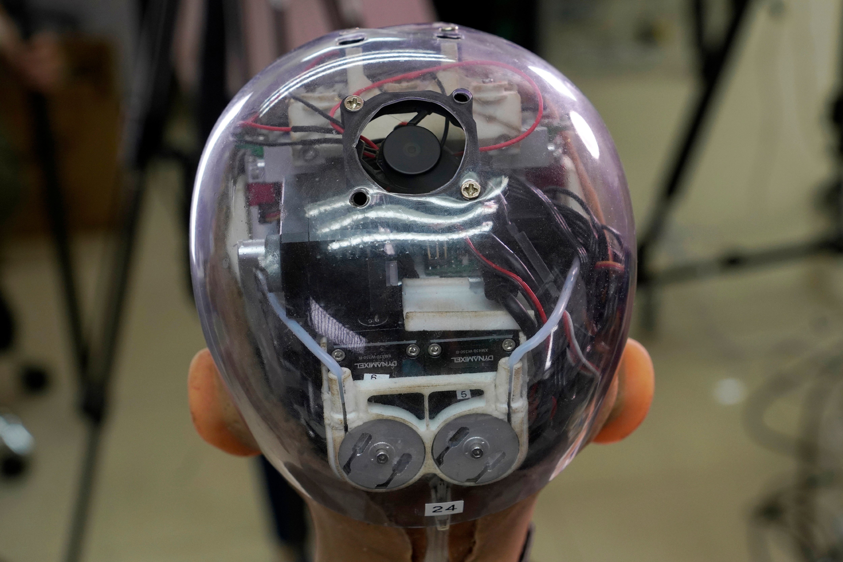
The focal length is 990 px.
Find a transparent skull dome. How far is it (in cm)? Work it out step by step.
Position in the image: (413, 270)
Opposite edges: (386, 30), (440, 526)
Size in the image = √((440 - 386)² + (526 - 30)²) = 499 px
Actual size ≈ 15.4 cm
Distance = focal length · actual size / size in the image = 990 · 15.4 / 499 = 30.6 cm
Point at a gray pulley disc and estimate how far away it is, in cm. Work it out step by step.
Position in the image: (381, 454)
Opposite edges: (338, 459), (424, 449)
Size in the image = √((424 - 338)² + (459 - 449)²) = 87 px
Actual size ≈ 2.6 cm
Distance = focal length · actual size / size in the image = 990 · 2.6 / 87 = 29.6 cm
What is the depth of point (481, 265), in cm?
29.5
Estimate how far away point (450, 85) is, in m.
0.314
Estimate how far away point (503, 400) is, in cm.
29.8
